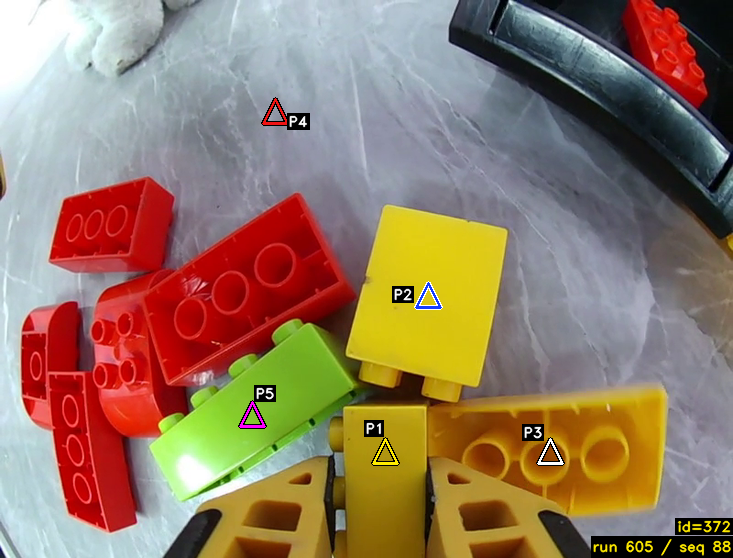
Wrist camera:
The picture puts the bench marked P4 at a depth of 14.8 cm.
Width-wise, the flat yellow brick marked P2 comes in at 3.1 cm.
